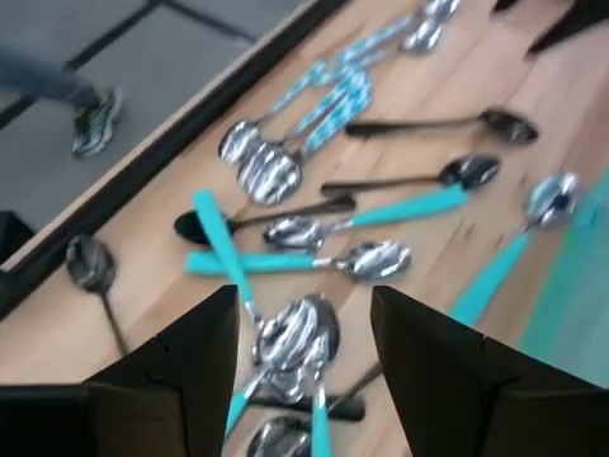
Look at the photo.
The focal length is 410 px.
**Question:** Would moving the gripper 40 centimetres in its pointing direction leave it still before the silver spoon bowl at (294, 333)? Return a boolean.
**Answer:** False

